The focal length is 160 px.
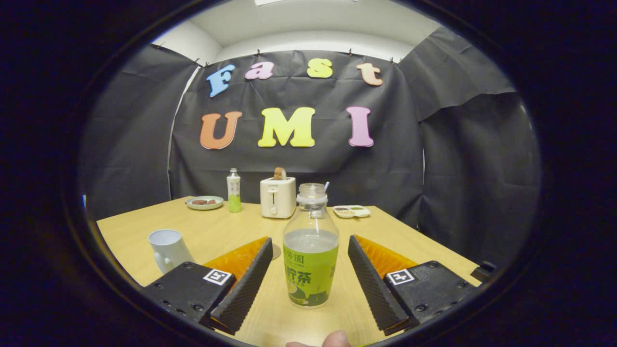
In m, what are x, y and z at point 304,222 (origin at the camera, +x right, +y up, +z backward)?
(-0.007, -0.049, -0.139)

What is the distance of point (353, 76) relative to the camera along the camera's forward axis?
33.56 inches

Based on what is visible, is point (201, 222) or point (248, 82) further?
point (248, 82)

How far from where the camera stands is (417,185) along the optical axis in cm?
77.4

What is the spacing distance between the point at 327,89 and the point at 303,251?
3.419 feet

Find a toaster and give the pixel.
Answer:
(277, 196)

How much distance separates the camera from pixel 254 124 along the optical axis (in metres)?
0.848

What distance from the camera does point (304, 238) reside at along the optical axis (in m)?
0.129

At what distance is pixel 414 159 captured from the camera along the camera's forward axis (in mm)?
777

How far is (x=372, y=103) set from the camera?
82.3 cm

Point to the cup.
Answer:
(168, 250)

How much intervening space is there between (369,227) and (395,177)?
0.461 m

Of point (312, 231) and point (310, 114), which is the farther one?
point (310, 114)

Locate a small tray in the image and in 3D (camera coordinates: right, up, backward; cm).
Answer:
(352,211), at (17.0, -17.3, -64.5)

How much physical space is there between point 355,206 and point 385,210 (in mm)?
251

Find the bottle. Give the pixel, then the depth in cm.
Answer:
(311, 248), 12.4 cm

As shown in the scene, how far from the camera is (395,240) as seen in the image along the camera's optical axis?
0.371 m

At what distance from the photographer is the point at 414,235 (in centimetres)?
38.6

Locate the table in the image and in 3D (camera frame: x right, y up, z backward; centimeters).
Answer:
[424, 250], at (29.0, -22.0, -27.6)

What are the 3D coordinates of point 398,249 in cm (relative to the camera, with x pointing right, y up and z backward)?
(22.3, -21.7, -31.4)

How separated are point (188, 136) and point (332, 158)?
1.025m

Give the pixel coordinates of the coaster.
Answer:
(275, 251)

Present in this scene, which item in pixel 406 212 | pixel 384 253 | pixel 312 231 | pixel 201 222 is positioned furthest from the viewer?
pixel 406 212
